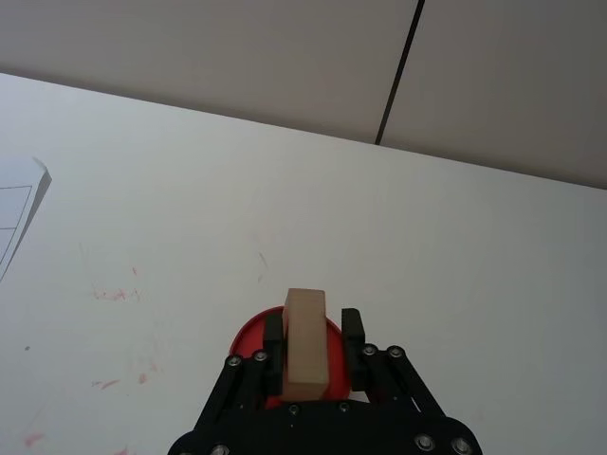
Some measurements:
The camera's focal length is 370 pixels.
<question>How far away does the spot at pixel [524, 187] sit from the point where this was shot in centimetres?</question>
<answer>about 29.5 centimetres</answer>
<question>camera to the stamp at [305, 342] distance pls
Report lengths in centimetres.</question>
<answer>about 15.6 centimetres</answer>
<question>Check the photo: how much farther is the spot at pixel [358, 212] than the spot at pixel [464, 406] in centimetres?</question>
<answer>about 7.3 centimetres</answer>
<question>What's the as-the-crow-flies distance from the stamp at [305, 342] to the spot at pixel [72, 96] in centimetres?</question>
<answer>about 30.5 centimetres</answer>
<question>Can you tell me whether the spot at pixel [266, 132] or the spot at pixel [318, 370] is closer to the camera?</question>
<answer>the spot at pixel [318, 370]</answer>
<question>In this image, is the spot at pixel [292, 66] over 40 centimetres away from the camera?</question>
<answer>no</answer>
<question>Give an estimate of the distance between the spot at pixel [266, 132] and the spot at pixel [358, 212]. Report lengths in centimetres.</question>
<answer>about 10.6 centimetres</answer>
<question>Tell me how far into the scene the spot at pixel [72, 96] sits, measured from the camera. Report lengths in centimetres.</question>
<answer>about 32.0 centimetres</answer>
